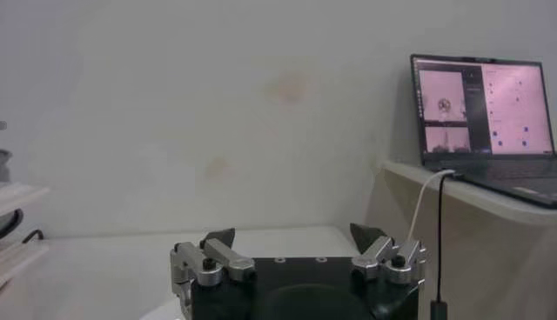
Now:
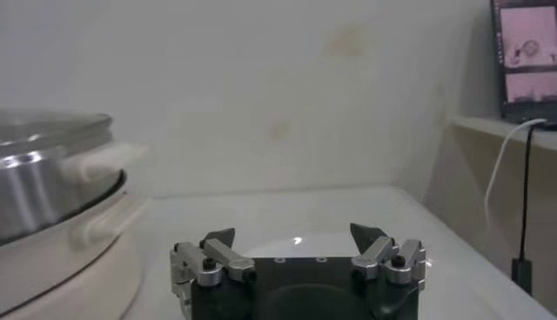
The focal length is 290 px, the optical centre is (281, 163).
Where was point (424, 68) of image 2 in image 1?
[357, 115]
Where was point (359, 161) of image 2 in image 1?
[297, 201]
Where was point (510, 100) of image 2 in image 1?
[429, 150]
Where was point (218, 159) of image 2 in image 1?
[149, 196]
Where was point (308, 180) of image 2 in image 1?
[245, 219]
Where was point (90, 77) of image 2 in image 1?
[5, 102]
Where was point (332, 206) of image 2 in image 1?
[266, 248]
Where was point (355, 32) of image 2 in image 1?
[293, 79]
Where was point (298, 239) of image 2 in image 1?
hidden
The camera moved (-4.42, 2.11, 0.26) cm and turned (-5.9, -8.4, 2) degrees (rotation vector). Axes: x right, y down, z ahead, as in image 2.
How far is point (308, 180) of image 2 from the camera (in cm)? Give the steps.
Same point in image 1: (245, 219)
Lens distortion: small
Corrected for the turn = (245, 219) rotated by (5.9, 8.4, -2) degrees = (289, 189)
Disparity in x = 289 - 308 = -19 px
Pixels from centre = 289 - 281 = 8 px
Depth = (focal length · move right - pixels from centre · move ahead) / disparity = (290 · (-4.42) - 8 · 0.26) / (-19) = (-1281.8 - 2.08) / (-19) = -1283.88 / (-19) = 67.6 cm
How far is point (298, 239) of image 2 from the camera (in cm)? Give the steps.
Same point in image 1: hidden, so can't triangulate
Estimated depth ≈ 47.1 cm
